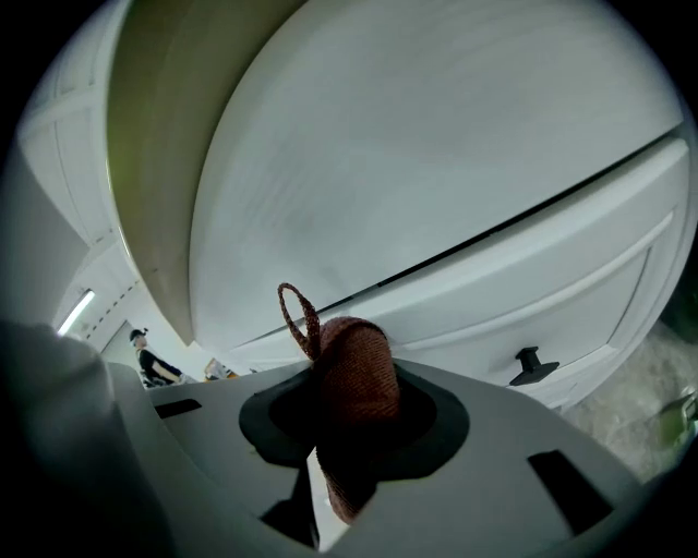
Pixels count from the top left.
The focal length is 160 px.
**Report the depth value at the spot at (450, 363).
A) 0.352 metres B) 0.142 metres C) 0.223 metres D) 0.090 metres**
D) 0.090 metres

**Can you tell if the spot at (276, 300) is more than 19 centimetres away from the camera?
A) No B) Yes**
A) No

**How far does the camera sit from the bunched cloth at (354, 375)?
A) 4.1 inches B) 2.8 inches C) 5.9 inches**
B) 2.8 inches

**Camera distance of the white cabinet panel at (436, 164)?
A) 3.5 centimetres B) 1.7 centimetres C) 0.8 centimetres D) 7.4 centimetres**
A) 3.5 centimetres

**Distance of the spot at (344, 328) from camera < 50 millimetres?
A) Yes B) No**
B) No

